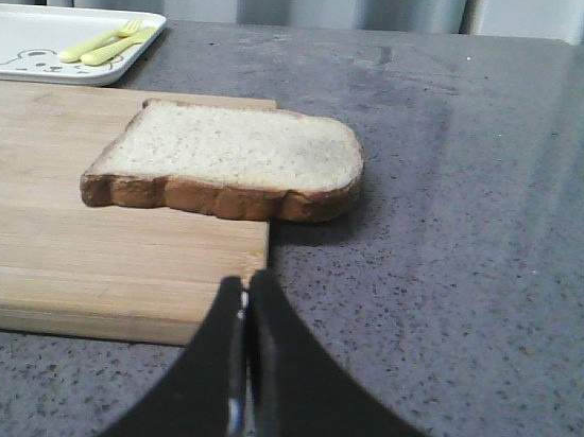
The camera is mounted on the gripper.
left or right from the gripper to the wooden cutting board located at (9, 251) ... left
the bread distance from fingertips (meters) ... 0.16
jaw tips to the wooden cutting board forward along the approach axis (meters) ... 0.10
